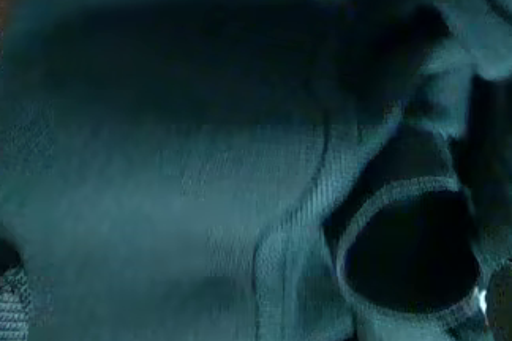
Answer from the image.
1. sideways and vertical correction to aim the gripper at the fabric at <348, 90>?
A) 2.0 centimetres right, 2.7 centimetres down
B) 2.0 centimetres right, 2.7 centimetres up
B) 2.0 centimetres right, 2.7 centimetres up
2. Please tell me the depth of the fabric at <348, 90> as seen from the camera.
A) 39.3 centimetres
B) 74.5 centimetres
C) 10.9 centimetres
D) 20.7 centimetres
C) 10.9 centimetres
